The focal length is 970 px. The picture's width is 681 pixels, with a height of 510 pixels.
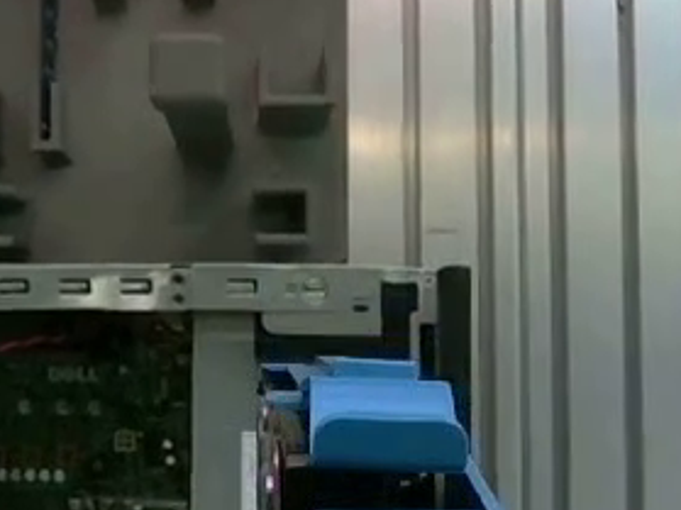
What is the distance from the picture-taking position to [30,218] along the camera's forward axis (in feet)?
1.657

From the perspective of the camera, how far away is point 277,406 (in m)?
0.132

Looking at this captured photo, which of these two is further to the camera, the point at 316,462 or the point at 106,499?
the point at 106,499

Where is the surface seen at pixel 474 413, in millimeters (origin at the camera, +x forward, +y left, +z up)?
(526, -72, -86)

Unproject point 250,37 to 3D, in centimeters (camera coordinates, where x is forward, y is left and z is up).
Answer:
(52.5, 4.9, 11.7)

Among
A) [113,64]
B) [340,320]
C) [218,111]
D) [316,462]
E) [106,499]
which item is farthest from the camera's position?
[113,64]

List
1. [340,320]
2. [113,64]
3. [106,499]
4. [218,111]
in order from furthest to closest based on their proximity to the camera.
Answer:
[113,64] → [106,499] → [218,111] → [340,320]

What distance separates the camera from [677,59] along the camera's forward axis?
0.553 meters

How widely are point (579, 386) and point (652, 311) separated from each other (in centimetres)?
5.8

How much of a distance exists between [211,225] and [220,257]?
18 millimetres

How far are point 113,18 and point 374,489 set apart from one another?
45.3 cm

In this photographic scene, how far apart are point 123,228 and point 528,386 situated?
23.4 centimetres

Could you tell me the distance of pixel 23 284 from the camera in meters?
0.341

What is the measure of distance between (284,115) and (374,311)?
0.178 m

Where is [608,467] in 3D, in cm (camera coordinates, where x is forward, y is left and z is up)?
(53.1, -14.5, -11.6)

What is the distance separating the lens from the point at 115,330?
43.4 cm

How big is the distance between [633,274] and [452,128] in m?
0.128

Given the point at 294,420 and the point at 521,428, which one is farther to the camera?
the point at 521,428

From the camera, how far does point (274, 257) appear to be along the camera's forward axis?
1.675ft

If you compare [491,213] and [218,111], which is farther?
[491,213]

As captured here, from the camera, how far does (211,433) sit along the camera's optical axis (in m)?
0.358

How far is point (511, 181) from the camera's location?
0.538m

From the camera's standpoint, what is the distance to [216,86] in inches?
15.09
